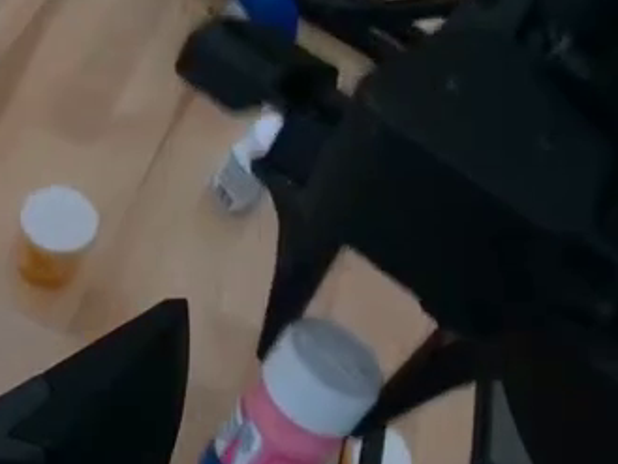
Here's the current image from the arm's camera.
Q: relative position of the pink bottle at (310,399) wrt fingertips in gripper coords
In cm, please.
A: Left 0.5cm, then down 6.7cm, then forward 7.2cm.
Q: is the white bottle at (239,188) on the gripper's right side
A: No.
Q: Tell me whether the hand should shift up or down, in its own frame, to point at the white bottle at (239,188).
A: Down.
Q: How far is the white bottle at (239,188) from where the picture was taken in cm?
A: Around 48.5cm.
